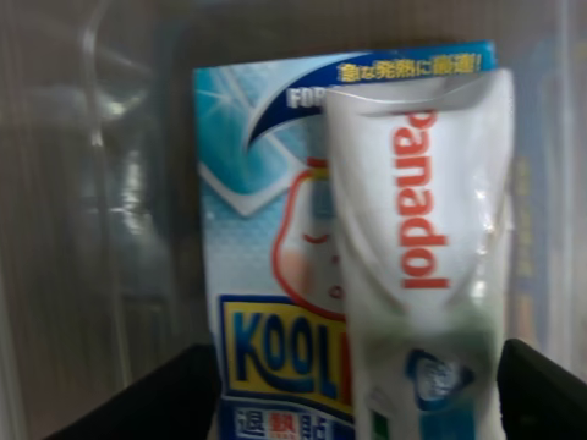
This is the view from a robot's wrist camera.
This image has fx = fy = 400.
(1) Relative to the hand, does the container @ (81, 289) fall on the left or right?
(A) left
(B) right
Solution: (A) left
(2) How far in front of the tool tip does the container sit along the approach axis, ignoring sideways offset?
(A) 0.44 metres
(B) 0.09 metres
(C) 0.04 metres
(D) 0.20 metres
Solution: (B) 0.09 metres
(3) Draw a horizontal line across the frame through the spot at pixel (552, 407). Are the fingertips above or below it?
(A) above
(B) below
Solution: (A) above
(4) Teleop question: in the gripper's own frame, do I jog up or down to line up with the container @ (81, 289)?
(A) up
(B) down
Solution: (B) down
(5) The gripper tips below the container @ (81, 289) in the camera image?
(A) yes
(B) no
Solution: (A) yes
